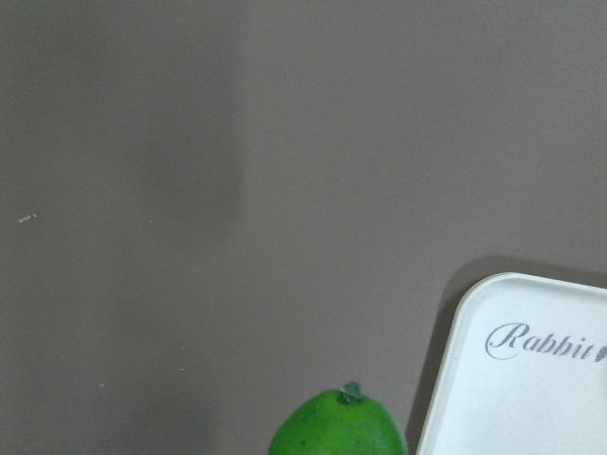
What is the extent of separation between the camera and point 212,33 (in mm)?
269

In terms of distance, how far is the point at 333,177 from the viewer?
28.6 centimetres

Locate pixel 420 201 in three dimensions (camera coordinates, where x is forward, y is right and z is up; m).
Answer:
(0.290, 0.074, 0.017)

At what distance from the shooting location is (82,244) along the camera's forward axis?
289mm

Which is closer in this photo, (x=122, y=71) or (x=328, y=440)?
(x=328, y=440)

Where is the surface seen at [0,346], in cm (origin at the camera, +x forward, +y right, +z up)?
(30.0, -19.8, -7.8)

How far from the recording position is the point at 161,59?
27.1 centimetres

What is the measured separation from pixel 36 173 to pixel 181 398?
17.1 cm

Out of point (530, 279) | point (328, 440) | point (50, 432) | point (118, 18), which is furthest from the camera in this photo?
point (50, 432)

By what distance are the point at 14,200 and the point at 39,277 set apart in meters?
0.050

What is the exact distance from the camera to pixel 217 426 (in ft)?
1.032

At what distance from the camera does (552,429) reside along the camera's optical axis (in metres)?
0.319

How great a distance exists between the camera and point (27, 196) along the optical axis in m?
0.283

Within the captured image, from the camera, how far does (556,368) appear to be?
12.26 inches

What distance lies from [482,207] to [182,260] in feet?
0.635

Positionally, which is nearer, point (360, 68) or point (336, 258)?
point (360, 68)

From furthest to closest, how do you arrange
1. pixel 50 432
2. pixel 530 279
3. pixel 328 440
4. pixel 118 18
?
pixel 50 432
pixel 530 279
pixel 118 18
pixel 328 440

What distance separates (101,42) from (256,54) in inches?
3.54

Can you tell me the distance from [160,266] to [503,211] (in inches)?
8.69

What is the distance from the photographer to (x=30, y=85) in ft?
0.890

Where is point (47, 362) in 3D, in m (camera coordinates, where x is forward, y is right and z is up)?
(0.303, -0.169, -0.089)

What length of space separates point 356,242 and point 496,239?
0.090 meters
